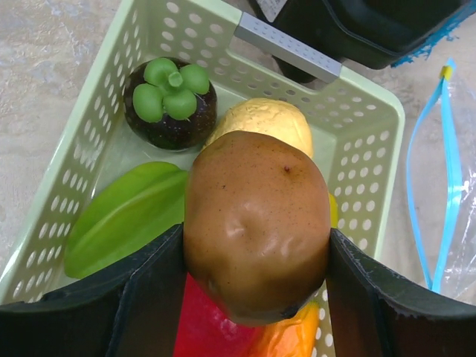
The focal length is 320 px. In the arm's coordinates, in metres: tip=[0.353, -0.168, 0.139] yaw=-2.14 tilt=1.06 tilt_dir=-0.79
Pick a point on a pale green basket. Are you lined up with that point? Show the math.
Pale green basket: at (372, 100)
Where the gripper would land if it went straight down: (258, 232)
Error right in the picture ≈ 0.109 m
Error up in the picture ≈ 0.103 m
Picture right, in the arm's axes = (cos(yaw), sin(yaw)) = (cos(-2.14), sin(-2.14)) = (-0.539, -0.842)
Picture up, in the arm's axes = (-sin(yaw), cos(yaw)) = (0.842, -0.539)
Move = error right * picture right + error up * picture up = 0.109 * (-0.539, -0.842) + 0.103 * (0.842, -0.539) = (0.028, -0.147) m
Target = tip + move = (0.353, -0.168) + (0.028, -0.147) = (0.381, -0.315) m
Length of the move = sqrt(0.028^2 + (-0.147)^2) = 0.150 m
Lined up (within 0.02 m)? 0.150 >= 0.02, so no
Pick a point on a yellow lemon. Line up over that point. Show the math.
Yellow lemon: at (267, 119)
Where the gripper would land if it went straight down: (258, 232)
Error right in the picture ≈ 0.025 m
Error up in the picture ≈ 0.078 m
Picture right, in the arm's axes = (cos(yaw), sin(yaw)) = (cos(-2.14), sin(-2.14)) = (-0.539, -0.842)
Picture up, in the arm's axes = (-sin(yaw), cos(yaw)) = (0.842, -0.539)
Move = error right * picture right + error up * picture up = 0.025 * (-0.539, -0.842) + 0.078 * (0.842, -0.539) = (0.052, -0.063) m
Target = tip + move = (0.353, -0.168) + (0.052, -0.063) = (0.405, -0.231) m
Length of the move = sqrt(0.052^2 + (-0.063)^2) = 0.082 m
Lined up before moving (within 0.02 m)? 0.082 >= 0.02, so no
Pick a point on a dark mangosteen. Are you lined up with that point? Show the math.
Dark mangosteen: at (170, 104)
Where the gripper would land if it went straight down: (258, 232)
Error right in the picture ≈ -0.039 m
Error up in the picture ≈ 0.080 m
Picture right, in the arm's axes = (cos(yaw), sin(yaw)) = (cos(-2.14), sin(-2.14)) = (-0.539, -0.842)
Picture up, in the arm's axes = (-sin(yaw), cos(yaw)) = (0.842, -0.539)
Move = error right * picture right + error up * picture up = -0.039 * (-0.539, -0.842) + 0.080 * (0.842, -0.539) = (0.088, -0.010) m
Target = tip + move = (0.353, -0.168) + (0.088, -0.010) = (0.441, -0.178) m
Length of the move = sqrt(0.088^2 + (-0.010)^2) = 0.089 m
Lined up (within 0.02 m)? 0.089 >= 0.02, so no
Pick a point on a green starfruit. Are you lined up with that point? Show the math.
Green starfruit: at (122, 219)
Where the gripper would land if it went straight down: (258, 232)
Error right in the picture ≈ -0.062 m
Error up in the picture ≈ 0.008 m
Picture right, in the arm's axes = (cos(yaw), sin(yaw)) = (cos(-2.14), sin(-2.14)) = (-0.539, -0.842)
Picture up, in the arm's axes = (-sin(yaw), cos(yaw)) = (0.842, -0.539)
Move = error right * picture right + error up * picture up = -0.062 * (-0.539, -0.842) + 0.008 * (0.842, -0.539) = (0.040, 0.048) m
Target = tip + move = (0.353, -0.168) + (0.040, 0.048) = (0.393, -0.120) m
Length of the move = sqrt(0.040^2 + 0.048^2) = 0.062 m
Lined up (within 0.02 m)? 0.062 >= 0.02, so no
